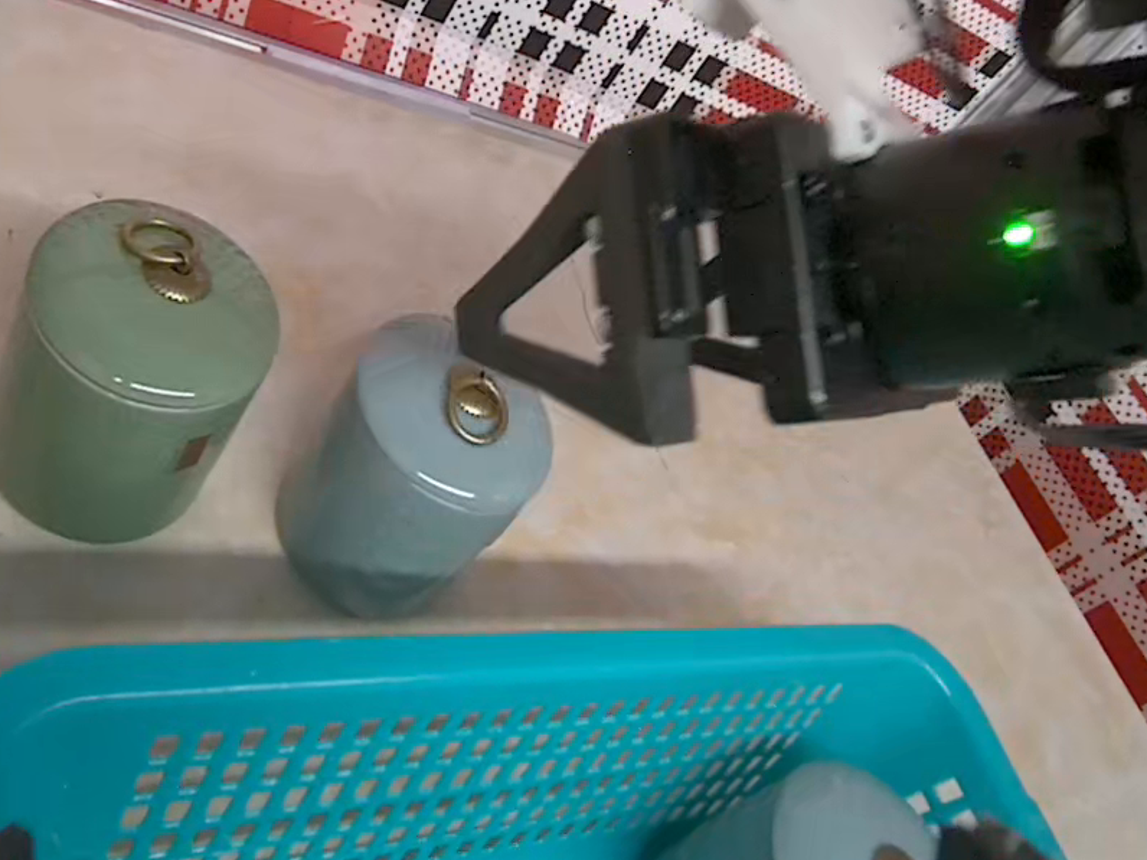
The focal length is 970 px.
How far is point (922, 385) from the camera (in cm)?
22.6
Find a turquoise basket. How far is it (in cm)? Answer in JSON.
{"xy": [352, 831], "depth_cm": 28.8}
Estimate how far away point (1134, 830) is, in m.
0.548
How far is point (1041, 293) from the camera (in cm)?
20.1
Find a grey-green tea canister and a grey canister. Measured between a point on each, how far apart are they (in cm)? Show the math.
Grey-green tea canister: pixel (150, 316), depth ≈ 30.2 cm
Grey canister: pixel (428, 466), depth ≈ 32.9 cm
Difference in the image plane ≈ 9.7 cm
Depth difference = 32.9 - 30.2 = 2.7 cm
Straight-line distance = √(difference in the image plane² + depth difference²) = √(9.7² + 2.7²) = 10.1 cm
